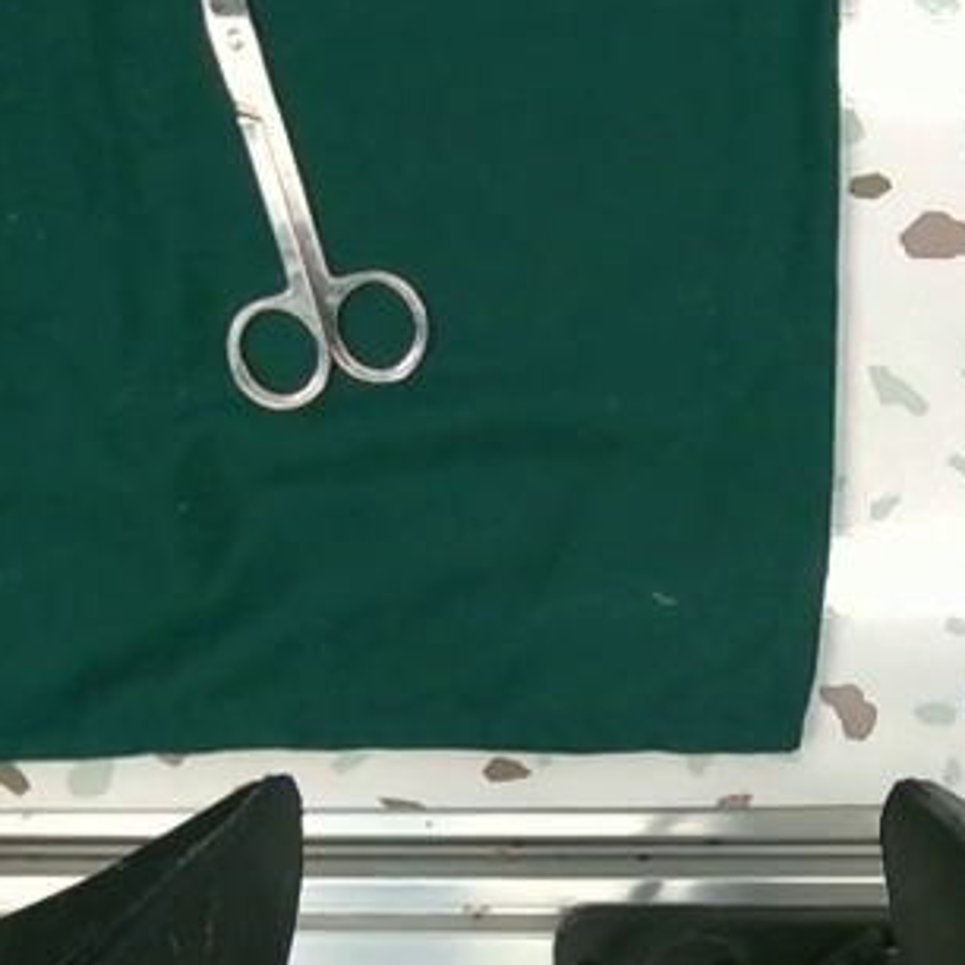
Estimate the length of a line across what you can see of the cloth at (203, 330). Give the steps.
Actual span ≈ 18.8 cm
Edge pixels: (203, 33), (203, 748)
Apparent span = 748 - 33 = 715 px
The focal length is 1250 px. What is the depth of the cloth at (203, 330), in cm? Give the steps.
Depth = focal length × actual span / apparent span = 1250 × 18.8 / 715 = 32.9 cm
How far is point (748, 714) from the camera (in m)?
0.348
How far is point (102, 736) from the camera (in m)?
0.355
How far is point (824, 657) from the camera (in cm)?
34.8
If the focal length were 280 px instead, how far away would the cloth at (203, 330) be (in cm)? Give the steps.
Depth = focal length × actual span / apparent span = 280 × 18.8 / 715 = 7.4 cm
